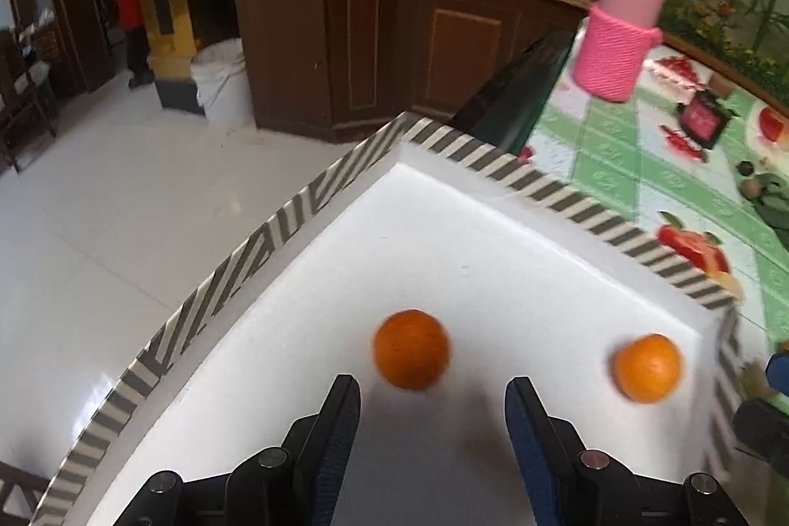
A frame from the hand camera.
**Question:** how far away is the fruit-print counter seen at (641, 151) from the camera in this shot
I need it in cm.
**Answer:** The fruit-print counter has a depth from the camera of 31 cm.

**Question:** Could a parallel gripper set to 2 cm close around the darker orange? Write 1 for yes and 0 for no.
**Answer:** 0

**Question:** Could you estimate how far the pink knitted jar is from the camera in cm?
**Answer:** The distance between the lens and the pink knitted jar is 31 cm.

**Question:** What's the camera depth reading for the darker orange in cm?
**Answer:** The depth of the darker orange is 14 cm.

